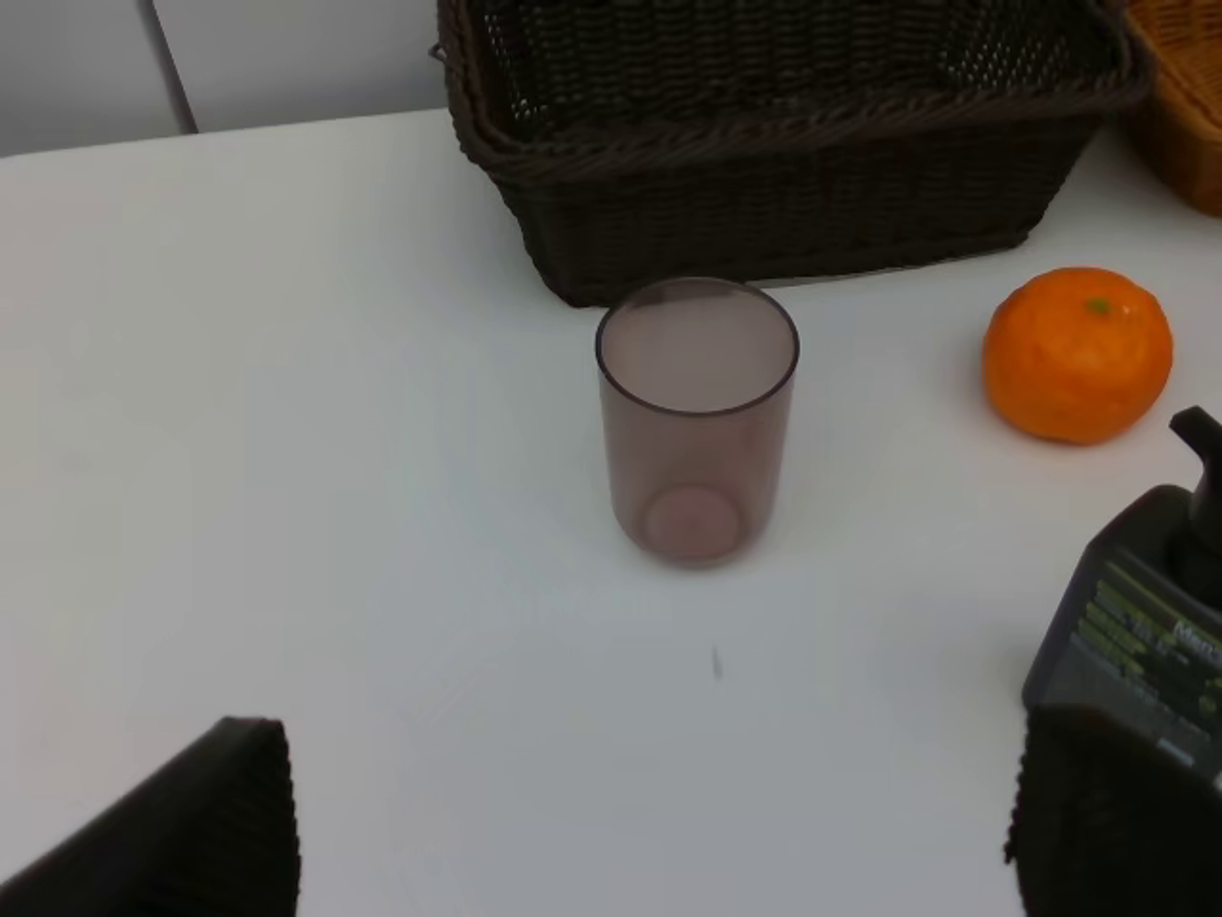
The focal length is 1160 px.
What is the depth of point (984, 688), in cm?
42.0
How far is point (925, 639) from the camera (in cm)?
43.3
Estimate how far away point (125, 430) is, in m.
0.515
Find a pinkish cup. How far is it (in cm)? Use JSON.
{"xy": [697, 426], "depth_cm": 37.8}
